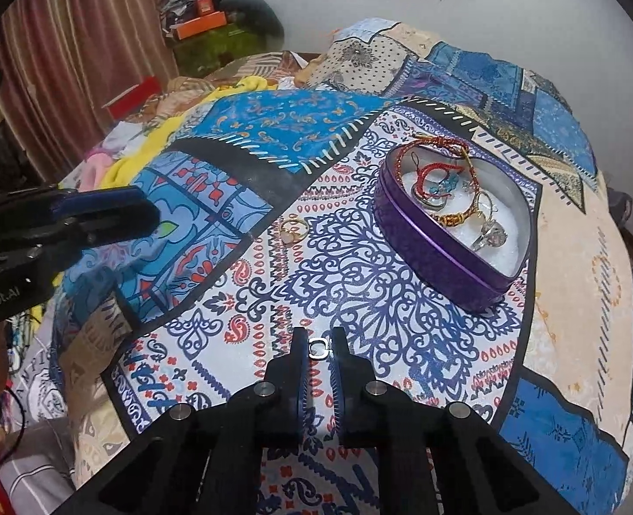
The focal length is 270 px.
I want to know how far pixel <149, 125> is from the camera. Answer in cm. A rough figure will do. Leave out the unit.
64
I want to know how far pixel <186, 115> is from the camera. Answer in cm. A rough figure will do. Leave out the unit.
37
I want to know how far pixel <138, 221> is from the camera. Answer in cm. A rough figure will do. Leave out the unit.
11
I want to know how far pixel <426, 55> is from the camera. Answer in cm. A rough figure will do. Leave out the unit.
51
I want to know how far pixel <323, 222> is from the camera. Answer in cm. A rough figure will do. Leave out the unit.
17
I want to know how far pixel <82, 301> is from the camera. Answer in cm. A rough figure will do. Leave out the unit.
14
